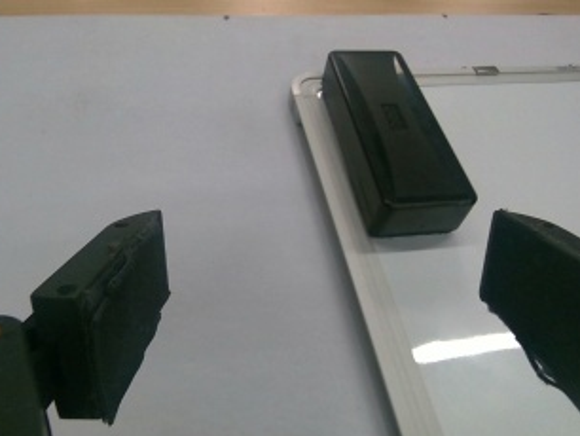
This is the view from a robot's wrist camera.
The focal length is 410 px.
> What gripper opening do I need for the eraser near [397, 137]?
2.1 inches
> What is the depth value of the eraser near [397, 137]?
8.5 inches
